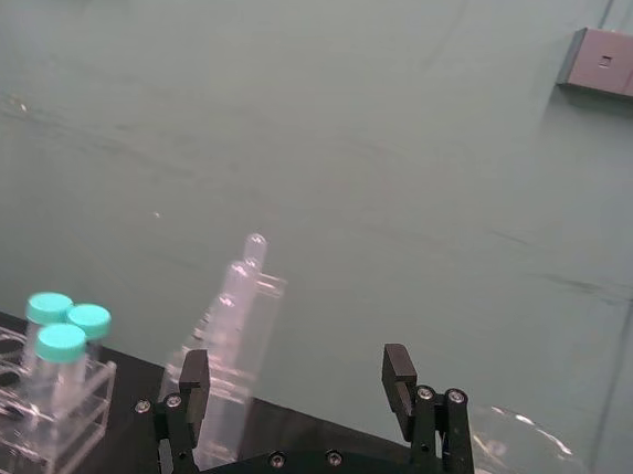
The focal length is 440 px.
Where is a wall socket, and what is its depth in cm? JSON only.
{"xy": [600, 55], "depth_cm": 65.5}
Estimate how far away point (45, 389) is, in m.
0.325
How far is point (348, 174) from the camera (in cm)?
77.9
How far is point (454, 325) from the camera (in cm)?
80.2
